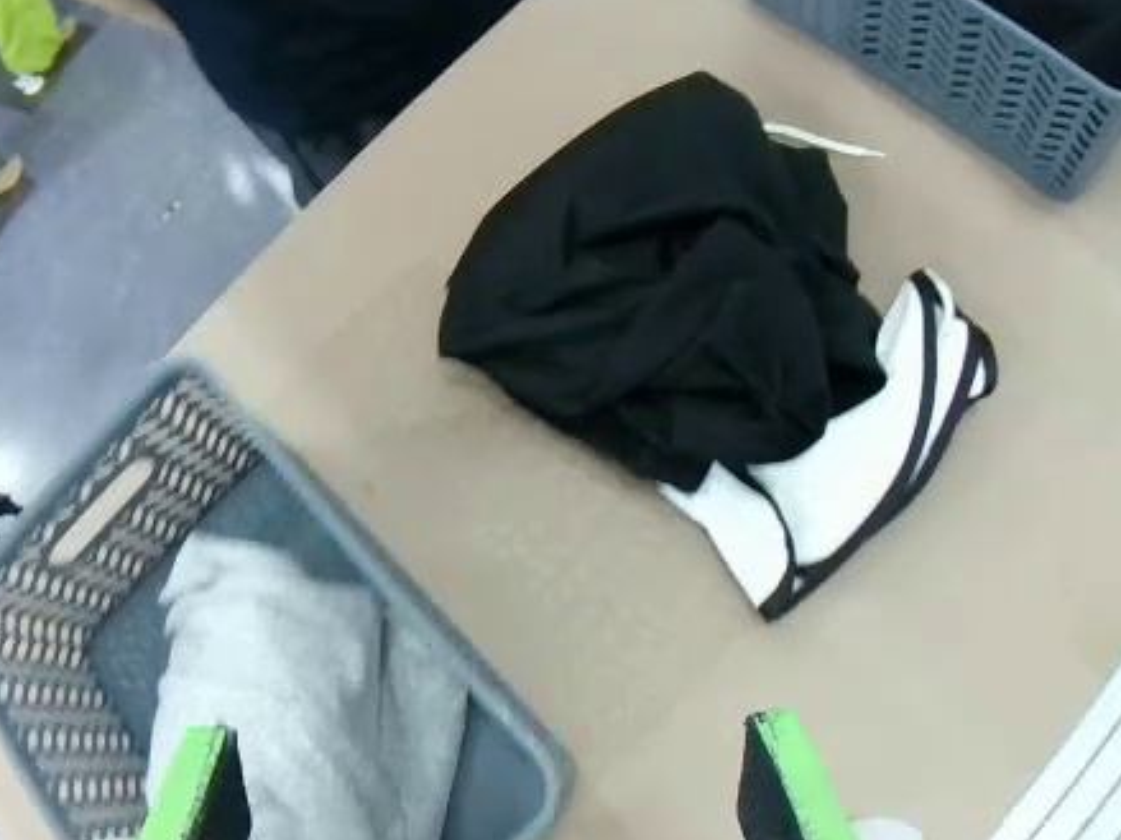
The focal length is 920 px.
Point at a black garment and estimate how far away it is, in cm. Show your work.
Position in the image: (657, 292)
Opposite edges: (524, 181), (864, 397)
Size in the image = sqrt((864 - 524)**2 + (397 - 181)**2) = 403 px
Physical size ~ 22.5 cm
Depth = focal length * physical size / size in the image = 920 * 22.5 / 403 = 51.4 cm
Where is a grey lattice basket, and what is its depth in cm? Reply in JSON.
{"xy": [1002, 88], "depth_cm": 45.8}
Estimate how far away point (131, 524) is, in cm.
53.8
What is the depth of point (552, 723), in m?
0.492
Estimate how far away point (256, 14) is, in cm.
62.0
